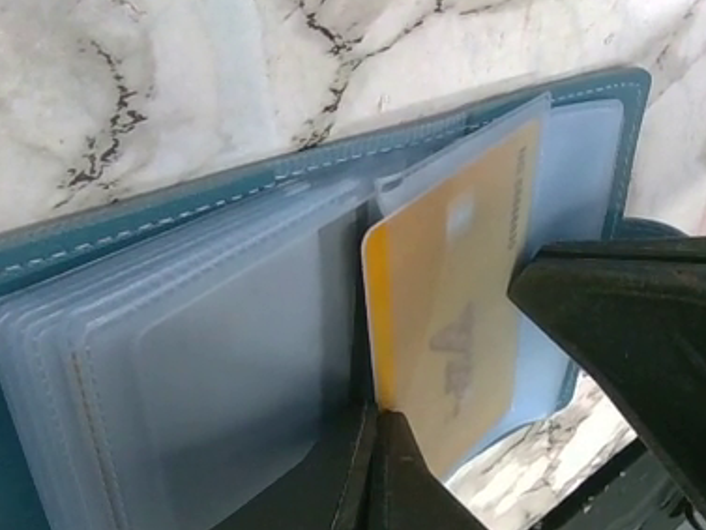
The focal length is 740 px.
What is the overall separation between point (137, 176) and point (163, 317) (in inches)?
0.81

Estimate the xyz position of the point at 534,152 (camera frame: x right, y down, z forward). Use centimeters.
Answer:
(3.7, -2.3, 15.0)

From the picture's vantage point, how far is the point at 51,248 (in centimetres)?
9.8

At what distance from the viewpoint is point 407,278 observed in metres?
0.134

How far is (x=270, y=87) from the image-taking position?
114 mm

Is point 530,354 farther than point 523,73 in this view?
Yes

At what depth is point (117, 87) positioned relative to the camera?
0.099 meters

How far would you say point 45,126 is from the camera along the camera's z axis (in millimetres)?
96

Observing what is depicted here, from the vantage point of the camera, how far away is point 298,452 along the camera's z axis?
13.6cm

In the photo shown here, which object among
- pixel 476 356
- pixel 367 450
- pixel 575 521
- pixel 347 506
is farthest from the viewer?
pixel 575 521

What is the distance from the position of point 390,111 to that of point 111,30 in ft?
0.166

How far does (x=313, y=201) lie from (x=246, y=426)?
3.9 cm

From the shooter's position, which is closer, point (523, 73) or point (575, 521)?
point (523, 73)

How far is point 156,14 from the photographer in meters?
0.098

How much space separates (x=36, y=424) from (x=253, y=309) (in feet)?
0.112

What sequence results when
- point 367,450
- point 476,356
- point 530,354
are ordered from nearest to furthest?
1. point 367,450
2. point 476,356
3. point 530,354

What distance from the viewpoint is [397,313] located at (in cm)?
13.6

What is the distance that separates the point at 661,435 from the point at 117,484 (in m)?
0.111

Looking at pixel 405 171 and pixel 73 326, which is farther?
pixel 405 171

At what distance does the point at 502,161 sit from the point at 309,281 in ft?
0.157

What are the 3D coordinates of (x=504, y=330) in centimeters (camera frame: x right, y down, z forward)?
(3.6, 1.6, 17.2)

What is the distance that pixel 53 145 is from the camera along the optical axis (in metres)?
0.097

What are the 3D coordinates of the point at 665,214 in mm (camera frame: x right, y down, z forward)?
(95, -15, 219)
